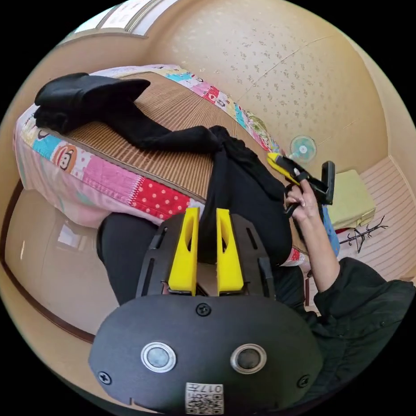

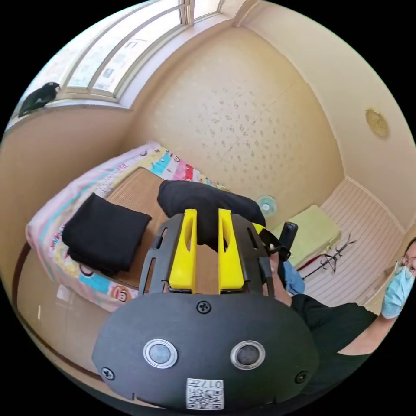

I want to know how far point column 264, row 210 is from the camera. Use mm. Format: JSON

{"value_mm": 1865}

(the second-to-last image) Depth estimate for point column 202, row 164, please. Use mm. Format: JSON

{"value_mm": 347}

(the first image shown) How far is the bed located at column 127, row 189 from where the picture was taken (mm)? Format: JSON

{"value_mm": 212}

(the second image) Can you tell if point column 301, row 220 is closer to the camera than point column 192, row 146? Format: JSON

{"value": false}

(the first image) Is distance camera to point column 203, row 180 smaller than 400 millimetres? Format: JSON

{"value": true}

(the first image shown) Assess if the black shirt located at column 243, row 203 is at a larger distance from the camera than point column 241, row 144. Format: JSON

{"value": false}

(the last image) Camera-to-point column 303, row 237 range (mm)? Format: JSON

{"value_mm": 2128}

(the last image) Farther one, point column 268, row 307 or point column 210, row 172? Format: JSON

{"value": "point column 210, row 172"}

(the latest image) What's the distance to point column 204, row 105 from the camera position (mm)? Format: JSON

{"value_mm": 1191}

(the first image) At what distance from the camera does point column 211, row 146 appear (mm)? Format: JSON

{"value_mm": 353}

